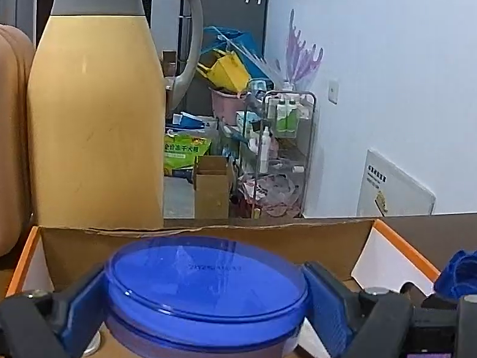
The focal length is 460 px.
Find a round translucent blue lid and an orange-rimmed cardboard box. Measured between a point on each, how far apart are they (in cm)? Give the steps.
Round translucent blue lid: at (202, 290), depth: about 12.9 cm
Orange-rimmed cardboard box: at (396, 250), depth: about 38.9 cm
Gap across the image: about 18.0 cm
Depth gap = 38.9 - 12.9 = 26.0 cm
Distance = sqrt(gap across the image^2 + depth gap^2) = sqrt(18.0^2 + 26.0^2) = 31.6 cm
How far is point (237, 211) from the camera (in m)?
2.316
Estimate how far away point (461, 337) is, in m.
0.076
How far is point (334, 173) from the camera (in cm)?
183.5
